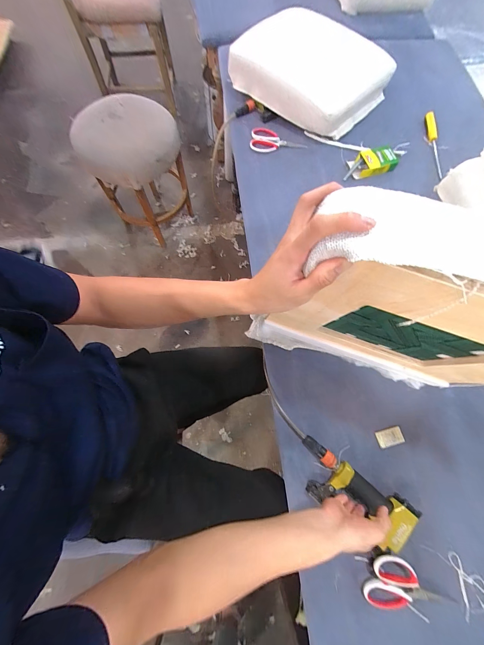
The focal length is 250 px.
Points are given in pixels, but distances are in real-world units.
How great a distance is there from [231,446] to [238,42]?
5.506ft

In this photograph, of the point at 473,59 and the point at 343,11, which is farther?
the point at 473,59

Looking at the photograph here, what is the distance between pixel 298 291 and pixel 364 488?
19.76 inches

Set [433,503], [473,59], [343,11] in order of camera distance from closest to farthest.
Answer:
[433,503] < [343,11] < [473,59]

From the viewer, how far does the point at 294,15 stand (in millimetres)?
890

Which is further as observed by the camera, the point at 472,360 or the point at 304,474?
the point at 304,474

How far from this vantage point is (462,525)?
21.81 inches

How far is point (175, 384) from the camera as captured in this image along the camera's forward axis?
54.5 cm

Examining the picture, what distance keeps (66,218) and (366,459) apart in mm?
2044

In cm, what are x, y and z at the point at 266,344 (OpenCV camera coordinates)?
(6.2, 5.6, 62.4)

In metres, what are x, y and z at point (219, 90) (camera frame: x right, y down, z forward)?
(-0.133, -1.351, 1.438)

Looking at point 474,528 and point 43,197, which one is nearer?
point 474,528

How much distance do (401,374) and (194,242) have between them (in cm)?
141.1

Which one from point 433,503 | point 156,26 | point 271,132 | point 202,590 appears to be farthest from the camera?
point 156,26

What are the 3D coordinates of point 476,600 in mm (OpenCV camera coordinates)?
(476, 564, 502)

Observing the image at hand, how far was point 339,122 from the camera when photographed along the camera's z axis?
32.18 inches

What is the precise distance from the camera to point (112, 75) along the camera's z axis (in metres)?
1.865

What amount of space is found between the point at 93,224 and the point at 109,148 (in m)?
0.646

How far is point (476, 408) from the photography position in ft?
2.004

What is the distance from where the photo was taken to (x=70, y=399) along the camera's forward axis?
0.311m

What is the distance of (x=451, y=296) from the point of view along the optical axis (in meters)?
0.252

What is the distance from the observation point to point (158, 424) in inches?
20.25

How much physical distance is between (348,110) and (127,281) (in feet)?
3.058
